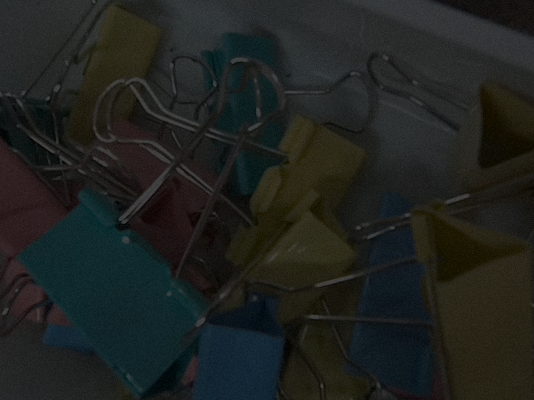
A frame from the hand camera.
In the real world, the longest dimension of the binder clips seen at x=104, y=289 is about 5 cm.
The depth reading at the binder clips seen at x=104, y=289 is 13 cm.
